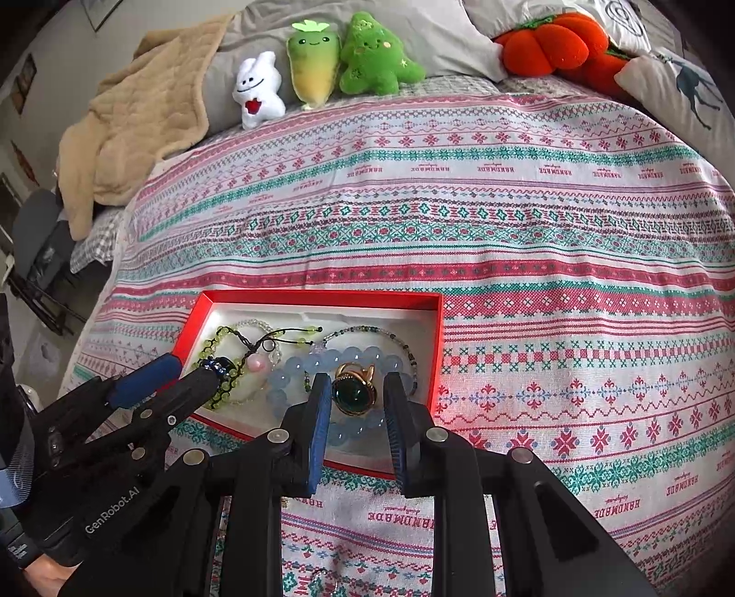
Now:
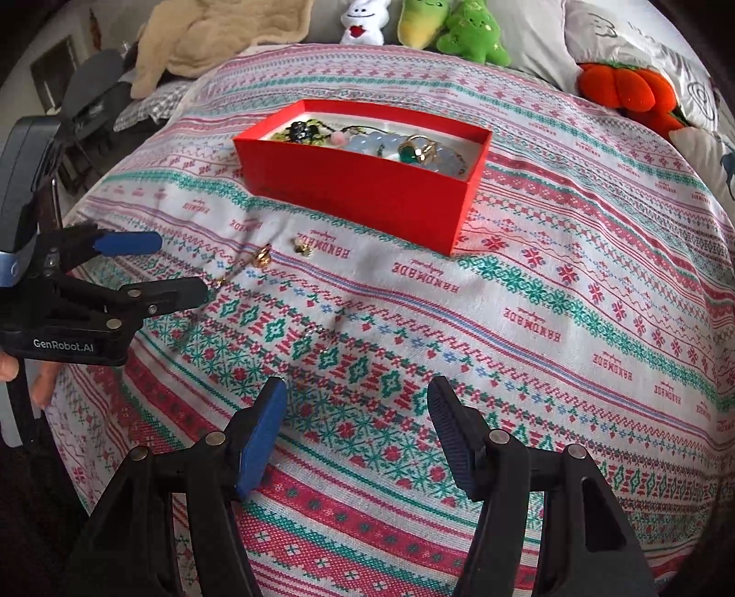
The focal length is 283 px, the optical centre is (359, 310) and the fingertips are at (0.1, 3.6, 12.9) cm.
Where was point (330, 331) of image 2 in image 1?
[333, 572]
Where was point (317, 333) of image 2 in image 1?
[323, 575]
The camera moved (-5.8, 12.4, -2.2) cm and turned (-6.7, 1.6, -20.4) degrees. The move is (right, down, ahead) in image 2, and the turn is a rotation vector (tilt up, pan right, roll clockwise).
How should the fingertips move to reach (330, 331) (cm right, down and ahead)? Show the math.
Same point in image 1: (333, 572)
Lens distortion: too large to triangulate
Estimated depth ≈ 15.5 cm
Right of the camera = (x - centre x) × depth / focal length = (330 - 359) × 15.5 / 283 = -1.6 cm
Down from the camera = (y - centre y) × depth / focal length = (331 - 310) × 15.5 / 283 = 1.2 cm
From the fingertips = (right, down, depth) - fingertips = (-1.6, 1.2, 15.5) - (0.1, 3.6, 12.9) = (-1.7, -2.4, 2.6) cm
Between the fingers? no
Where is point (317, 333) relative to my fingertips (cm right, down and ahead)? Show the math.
Same point in image 1: (323, 575)
Lens distortion: too large to triangulate
Estimated depth ≈ 15.5 cm
Right of the camera = (x - centre x) × depth / focal length = (317 - 359) × 15.5 / 283 = -2.3 cm
Down from the camera = (y - centre y) × depth / focal length = (333 - 310) × 15.5 / 283 = 1.3 cm
From the fingertips = (right, down, depth) - fingertips = (-2.3, 1.3, 15.5) - (0.1, 3.6, 12.9) = (-2.4, -2.3, 2.6) cm
Between the fingers? no
